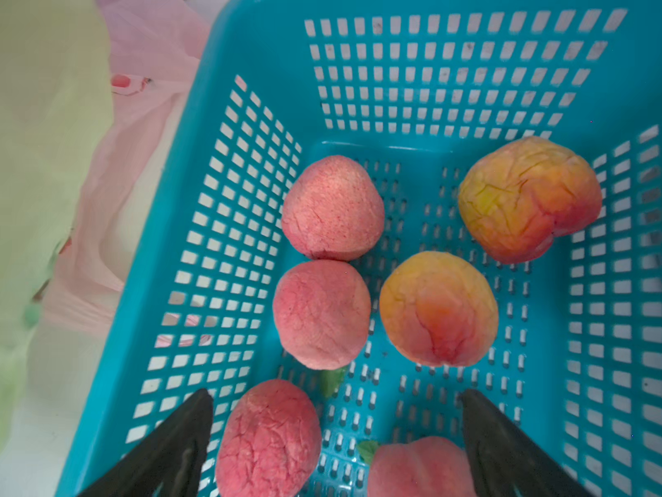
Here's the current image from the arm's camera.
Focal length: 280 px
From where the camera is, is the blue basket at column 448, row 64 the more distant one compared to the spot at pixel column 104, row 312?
No.
